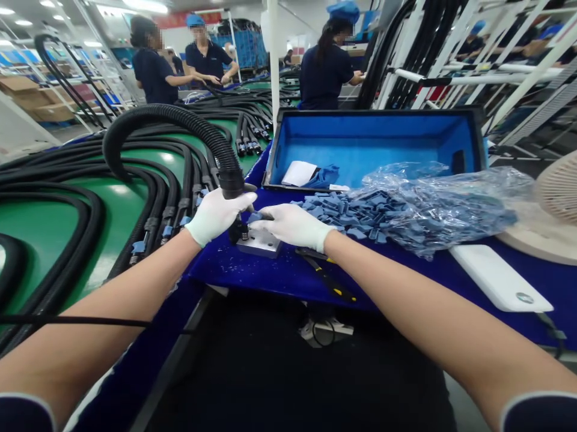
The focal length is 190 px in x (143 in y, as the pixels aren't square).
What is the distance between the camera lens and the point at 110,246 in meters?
0.516

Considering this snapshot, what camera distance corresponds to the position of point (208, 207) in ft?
1.008

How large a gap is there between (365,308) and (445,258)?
0.237 metres

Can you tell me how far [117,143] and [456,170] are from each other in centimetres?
99.0

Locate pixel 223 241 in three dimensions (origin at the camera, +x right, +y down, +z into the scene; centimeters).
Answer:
(-15.9, 8.1, 44.6)

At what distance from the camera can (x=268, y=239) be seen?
0.398 meters

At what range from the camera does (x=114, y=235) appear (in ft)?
1.801

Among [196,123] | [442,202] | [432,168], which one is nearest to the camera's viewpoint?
[196,123]

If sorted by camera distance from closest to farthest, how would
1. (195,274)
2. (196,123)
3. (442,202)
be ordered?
(196,123) < (195,274) < (442,202)

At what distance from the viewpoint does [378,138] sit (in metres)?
0.806

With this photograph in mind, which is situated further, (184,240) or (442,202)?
(442,202)

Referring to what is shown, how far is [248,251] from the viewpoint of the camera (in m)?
0.418

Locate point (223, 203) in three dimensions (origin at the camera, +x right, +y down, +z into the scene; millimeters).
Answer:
(-113, -29, 314)

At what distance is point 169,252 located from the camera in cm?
26.4

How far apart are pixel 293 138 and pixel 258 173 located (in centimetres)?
25.8

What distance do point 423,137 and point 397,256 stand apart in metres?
0.718

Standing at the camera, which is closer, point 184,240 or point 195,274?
point 184,240

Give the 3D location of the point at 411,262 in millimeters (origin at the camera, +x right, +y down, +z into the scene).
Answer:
(266, 135, 444)

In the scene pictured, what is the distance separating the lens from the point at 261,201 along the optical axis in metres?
0.538

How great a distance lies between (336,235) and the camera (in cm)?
29.0

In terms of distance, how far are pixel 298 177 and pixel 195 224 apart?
55.2 cm

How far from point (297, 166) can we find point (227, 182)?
524mm
